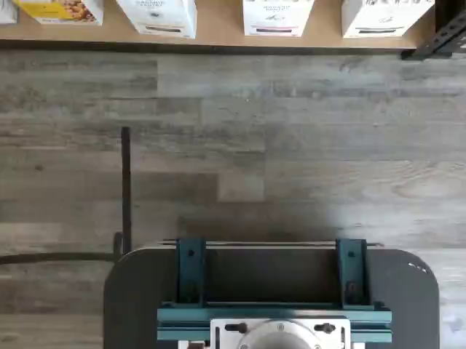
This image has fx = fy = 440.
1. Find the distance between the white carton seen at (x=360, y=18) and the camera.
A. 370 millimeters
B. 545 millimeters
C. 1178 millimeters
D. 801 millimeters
D
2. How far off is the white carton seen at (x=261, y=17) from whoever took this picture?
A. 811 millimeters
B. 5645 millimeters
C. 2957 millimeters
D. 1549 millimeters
A
